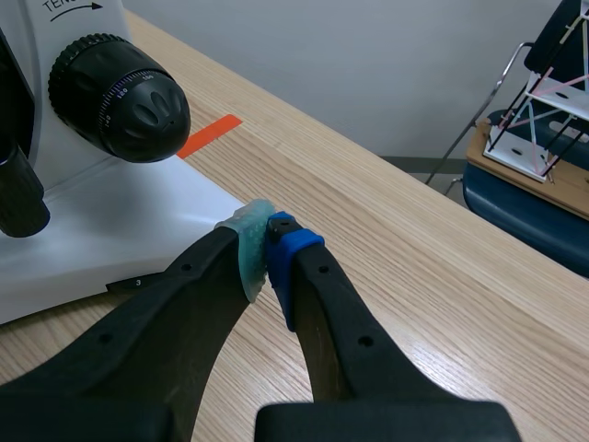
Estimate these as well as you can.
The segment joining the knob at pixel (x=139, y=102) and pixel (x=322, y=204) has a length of 19.4 cm.
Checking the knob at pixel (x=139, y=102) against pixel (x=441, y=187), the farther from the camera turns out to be pixel (x=441, y=187).
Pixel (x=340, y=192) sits 34.1 cm from the camera.
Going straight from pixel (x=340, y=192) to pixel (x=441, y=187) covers 113.3 cm.
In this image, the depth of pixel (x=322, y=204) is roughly 32.8 cm.
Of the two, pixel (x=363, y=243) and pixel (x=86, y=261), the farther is pixel (x=363, y=243).
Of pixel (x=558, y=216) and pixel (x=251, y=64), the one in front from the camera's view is pixel (x=558, y=216).
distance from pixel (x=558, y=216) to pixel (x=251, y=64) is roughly 91.7 cm
